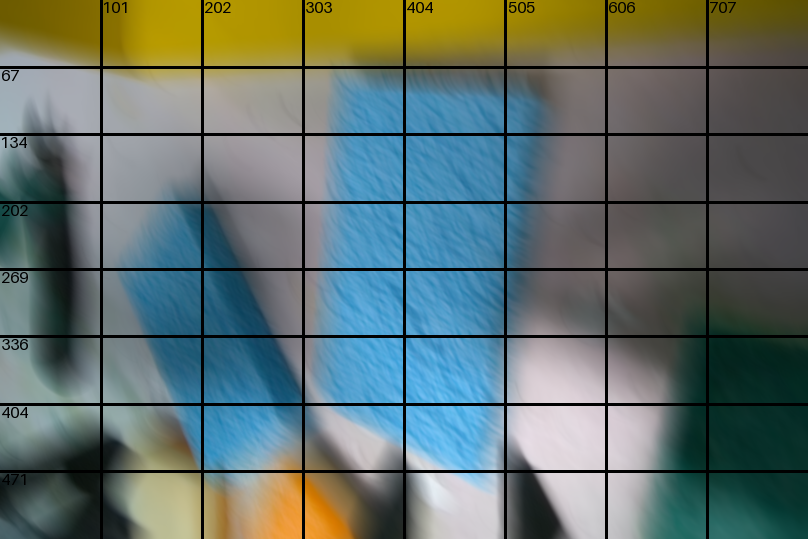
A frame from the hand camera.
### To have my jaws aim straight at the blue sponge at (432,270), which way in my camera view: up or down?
Up, as the camera sees it.

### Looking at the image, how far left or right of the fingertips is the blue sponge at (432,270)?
Close to 0.006 m to the left.

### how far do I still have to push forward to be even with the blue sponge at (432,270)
That'd be 0.056 m.

